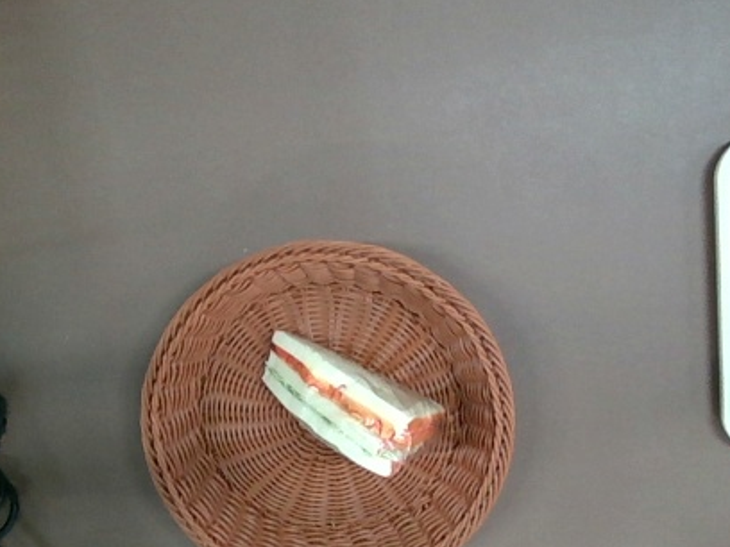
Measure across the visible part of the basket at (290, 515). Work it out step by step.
Physical size ≈ 29.1 cm
Edges: (142, 419), (512, 419)
Size in the image = 512 − 142 = 370 px
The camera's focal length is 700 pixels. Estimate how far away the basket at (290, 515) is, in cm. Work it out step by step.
Depth = focal length × physical size ÷ size in the image = 700 × 29.1 ÷ 370 = 55.1 cm
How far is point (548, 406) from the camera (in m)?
0.598
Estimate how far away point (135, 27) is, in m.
0.541
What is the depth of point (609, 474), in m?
0.609
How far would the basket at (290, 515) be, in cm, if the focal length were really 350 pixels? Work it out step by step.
Depth = focal length × physical size ÷ size in the image = 350 × 29.1 ÷ 370 = 27.5 cm
